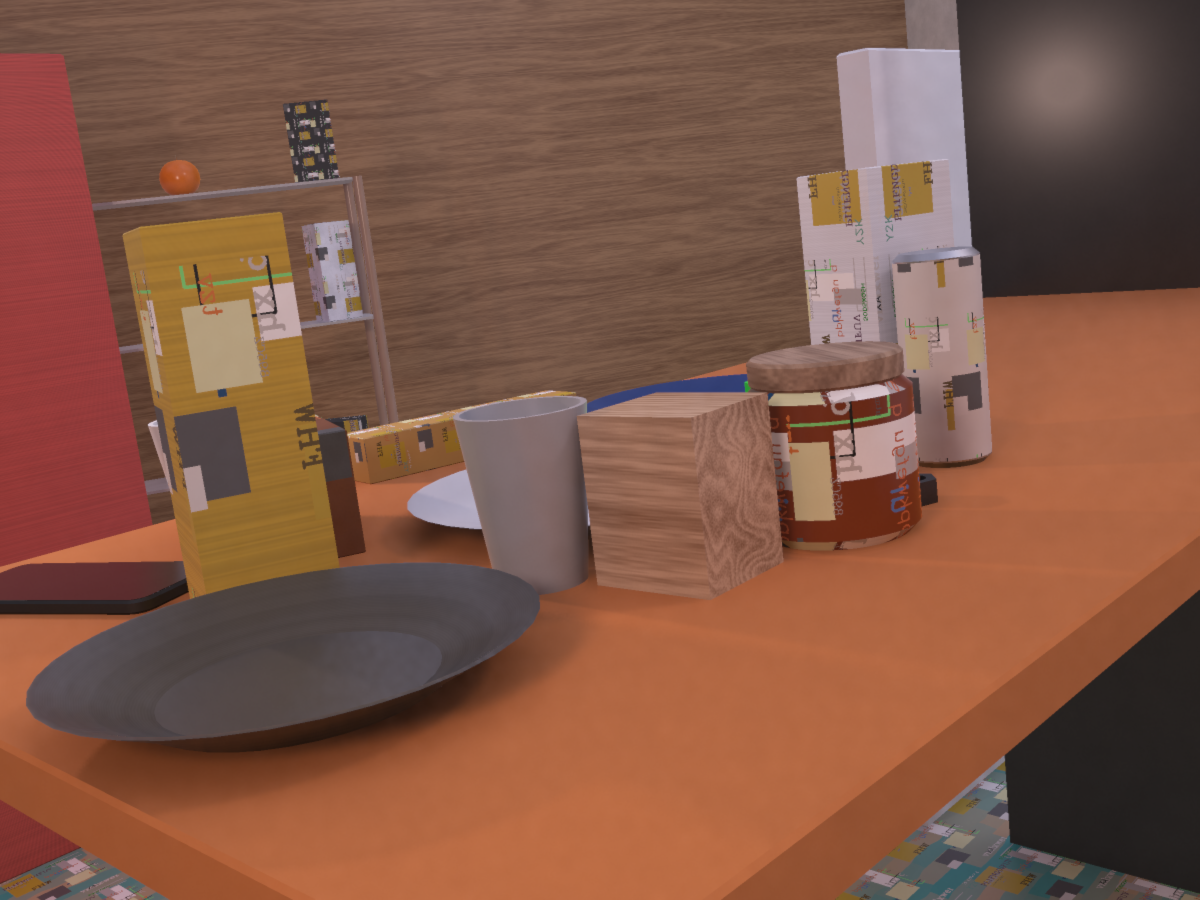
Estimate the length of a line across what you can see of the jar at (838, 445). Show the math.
Real size ≈ 7.4 cm
Endpoints: (773, 452), (916, 438)
Size in pixels = √((916 − 773)² + (452 − 438)²) = 144 px
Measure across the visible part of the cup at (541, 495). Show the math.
Real size ≈ 5.5 cm
Endpoints: (473, 496), (585, 495)
Size in pixels = √((585 − 473)² + (496 − 495)²) = 112 px
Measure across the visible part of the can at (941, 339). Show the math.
Real size ≈ 13.5 cm
Endpoints: (935, 249), (950, 467)
Size in pixels = √((950 − 935)² + (467 − 249)²) = 219 px
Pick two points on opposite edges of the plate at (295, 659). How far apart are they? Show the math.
Real size ≈ 19.6 cm
Endpoints: (30, 712), (538, 611)
Size in pixels = √((538 − 30)² + (712 − 611)²) = 518 px
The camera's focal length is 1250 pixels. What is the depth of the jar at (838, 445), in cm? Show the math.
Distance from the camera = focal length × real size ÷ size in pixels = 1250 × 7.4 ÷ 144 = 64.2 cm
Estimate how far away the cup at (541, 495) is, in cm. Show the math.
Distance from the camera = focal length × real size ÷ size in pixels = 1250 × 5.5 ÷ 112 = 61.4 cm
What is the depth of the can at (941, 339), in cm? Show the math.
Distance from the camera = focal length × real size ÷ size in pixels = 1250 × 13.5 ÷ 219 = 77.1 cm
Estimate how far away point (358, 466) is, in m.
0.968
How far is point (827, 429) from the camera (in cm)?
61.6
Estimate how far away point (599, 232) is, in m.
3.952
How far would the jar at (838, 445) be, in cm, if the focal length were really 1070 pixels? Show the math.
Distance from the camera = focal length × real size ÷ size in pixels = 1070 × 7.4 ÷ 144 = 55.0 cm
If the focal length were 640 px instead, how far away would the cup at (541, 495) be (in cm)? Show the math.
Distance from the camera = focal length × real size ÷ size in pixels = 640 × 5.5 ÷ 112 = 31.4 cm
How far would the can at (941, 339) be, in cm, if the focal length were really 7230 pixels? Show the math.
Distance from the camera = focal length × real size ÷ size in pixels = 7230 × 13.5 ÷ 219 = 445.7 cm
